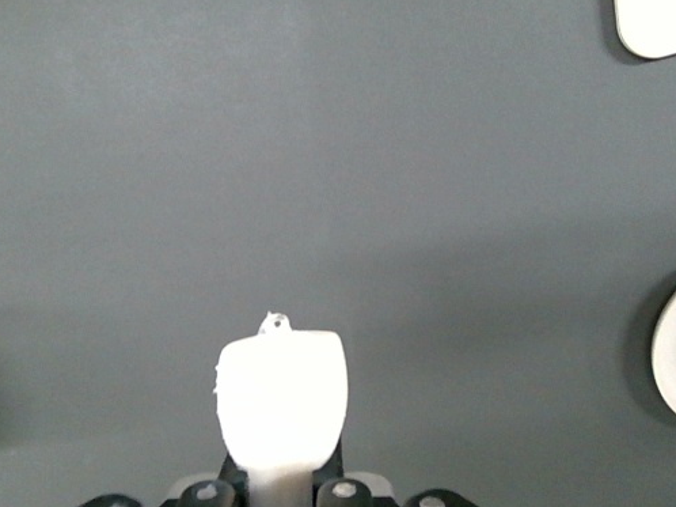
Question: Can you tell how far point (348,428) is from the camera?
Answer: 0.553 m

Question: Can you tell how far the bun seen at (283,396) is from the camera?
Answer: 0.129 m

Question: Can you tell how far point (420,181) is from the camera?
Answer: 0.499 m

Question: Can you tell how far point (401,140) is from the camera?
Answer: 0.490 m

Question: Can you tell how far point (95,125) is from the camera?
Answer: 0.477 m

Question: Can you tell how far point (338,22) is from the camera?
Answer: 0.467 m

